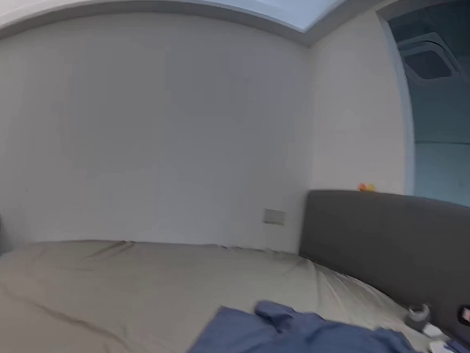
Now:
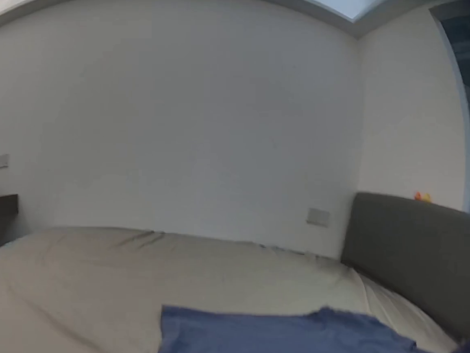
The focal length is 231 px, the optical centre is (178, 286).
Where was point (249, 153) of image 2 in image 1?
[206, 165]
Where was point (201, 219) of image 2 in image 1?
[167, 227]
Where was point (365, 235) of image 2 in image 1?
[318, 229]
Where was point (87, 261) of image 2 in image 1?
[69, 268]
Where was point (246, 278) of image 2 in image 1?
[206, 273]
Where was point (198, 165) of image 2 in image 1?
[161, 179]
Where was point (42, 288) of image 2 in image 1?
[36, 291]
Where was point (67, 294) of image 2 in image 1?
[58, 294]
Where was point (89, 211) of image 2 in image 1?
[66, 226]
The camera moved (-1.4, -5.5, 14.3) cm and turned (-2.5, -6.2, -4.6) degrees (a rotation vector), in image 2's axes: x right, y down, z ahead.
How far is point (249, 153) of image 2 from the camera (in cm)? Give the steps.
Match in image 1: (206, 165)
Lens distortion: too large to triangulate
Depth by eye ≈ 115.6 cm
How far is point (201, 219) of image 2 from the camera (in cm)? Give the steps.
Match in image 1: (167, 227)
Lens distortion: small
Corrected for the turn = (167, 227) rotated by (2.5, 6.2, 4.6) degrees = (197, 216)
Parallax in x = 197 − 201 = -4 px, too small to triangulate
Depth by eye ≈ 132.5 cm
